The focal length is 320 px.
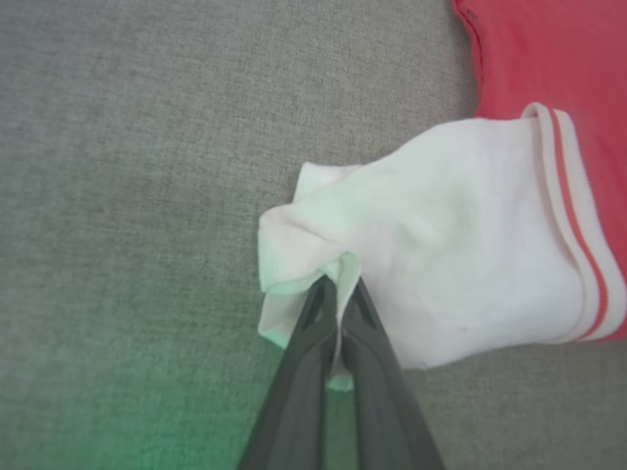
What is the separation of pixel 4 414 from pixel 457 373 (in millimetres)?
119

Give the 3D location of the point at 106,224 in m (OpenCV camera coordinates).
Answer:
(-0.056, -0.003, 0.092)

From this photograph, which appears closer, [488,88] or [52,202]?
[52,202]

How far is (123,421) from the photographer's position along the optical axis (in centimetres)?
8.2

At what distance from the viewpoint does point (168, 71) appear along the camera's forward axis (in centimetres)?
10.7

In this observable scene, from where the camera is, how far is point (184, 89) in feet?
0.35

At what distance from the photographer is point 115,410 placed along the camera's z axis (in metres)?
0.08

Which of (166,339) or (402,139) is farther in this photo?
(402,139)

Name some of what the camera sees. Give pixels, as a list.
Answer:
- bunched white sleeve (449,242)

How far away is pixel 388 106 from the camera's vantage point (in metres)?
0.12

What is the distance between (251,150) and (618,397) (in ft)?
0.51

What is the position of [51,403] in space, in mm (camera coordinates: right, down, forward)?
(-63, 41, 81)

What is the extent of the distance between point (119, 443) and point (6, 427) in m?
0.03

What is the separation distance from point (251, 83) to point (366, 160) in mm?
48

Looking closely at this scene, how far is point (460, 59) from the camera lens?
0.13 meters

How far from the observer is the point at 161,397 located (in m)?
0.08

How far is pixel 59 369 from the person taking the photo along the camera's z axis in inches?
3.25
